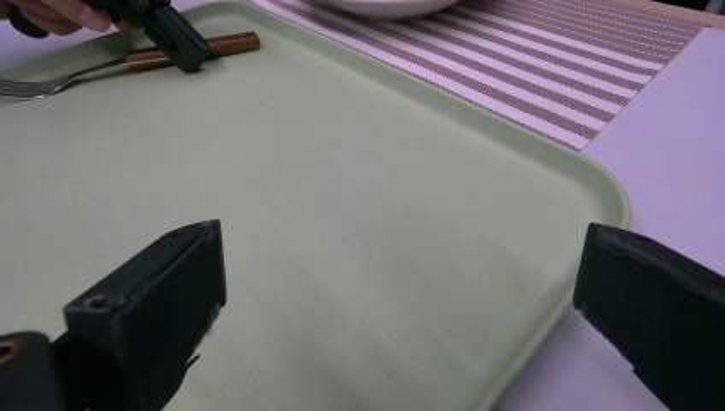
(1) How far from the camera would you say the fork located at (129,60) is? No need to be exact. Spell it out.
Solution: twenty-eight centimetres
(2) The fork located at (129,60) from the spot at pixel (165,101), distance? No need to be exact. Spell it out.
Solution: six centimetres
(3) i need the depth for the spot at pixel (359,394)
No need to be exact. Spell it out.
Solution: twelve centimetres
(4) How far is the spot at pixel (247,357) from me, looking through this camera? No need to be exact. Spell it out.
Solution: fourteen centimetres
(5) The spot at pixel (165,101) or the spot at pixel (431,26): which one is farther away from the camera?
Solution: the spot at pixel (431,26)
